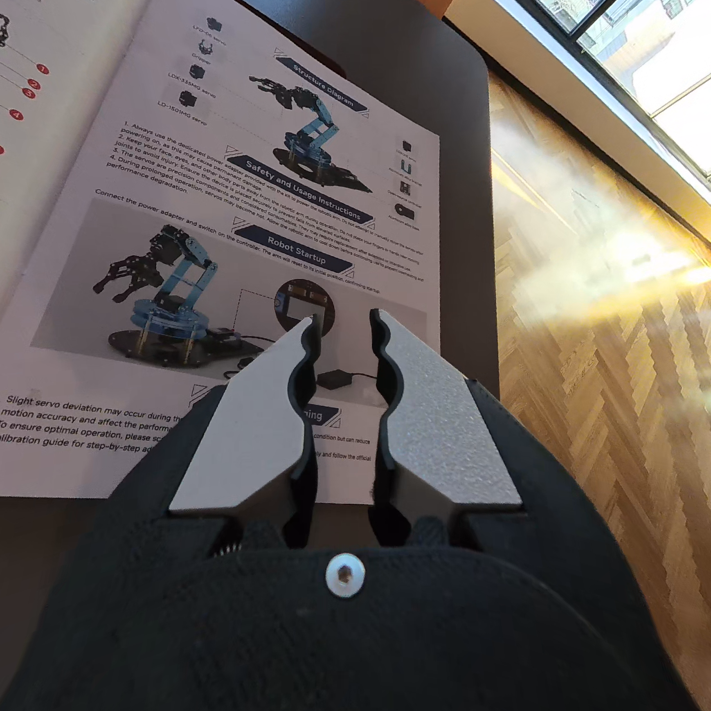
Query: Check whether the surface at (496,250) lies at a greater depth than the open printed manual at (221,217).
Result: yes
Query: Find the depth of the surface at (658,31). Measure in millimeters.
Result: Maybe 2526 millimeters.
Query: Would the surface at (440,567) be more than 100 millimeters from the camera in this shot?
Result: no
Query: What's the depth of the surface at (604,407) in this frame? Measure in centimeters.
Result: Somewhere near 224.5 centimeters.
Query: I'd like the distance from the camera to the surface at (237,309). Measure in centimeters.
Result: Roughly 16.0 centimeters from the viewpoint.
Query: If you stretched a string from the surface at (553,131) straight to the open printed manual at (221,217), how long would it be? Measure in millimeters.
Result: 3860 millimeters
